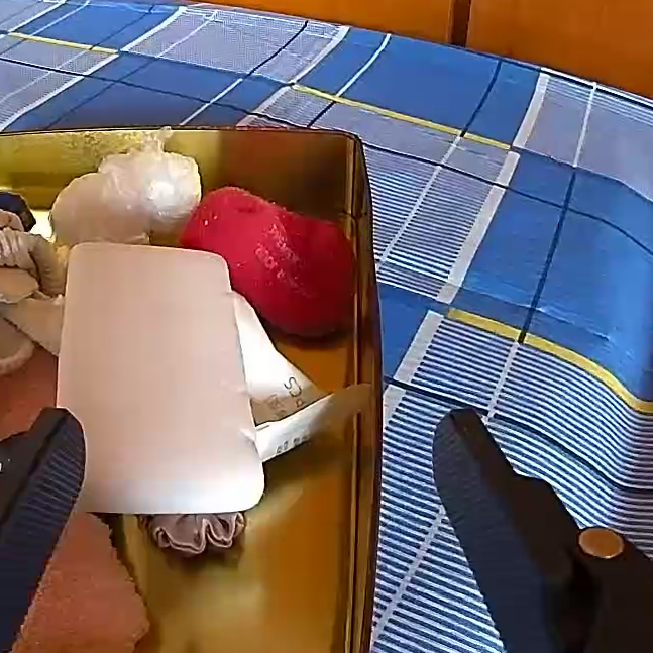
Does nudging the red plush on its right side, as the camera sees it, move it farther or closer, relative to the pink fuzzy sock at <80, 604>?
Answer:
closer
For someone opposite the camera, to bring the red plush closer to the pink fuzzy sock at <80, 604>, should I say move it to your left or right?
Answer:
right
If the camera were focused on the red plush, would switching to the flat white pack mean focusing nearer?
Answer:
yes
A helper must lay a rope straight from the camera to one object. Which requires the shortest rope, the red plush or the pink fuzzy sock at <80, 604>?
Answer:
the pink fuzzy sock
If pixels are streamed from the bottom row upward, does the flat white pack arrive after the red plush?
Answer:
no
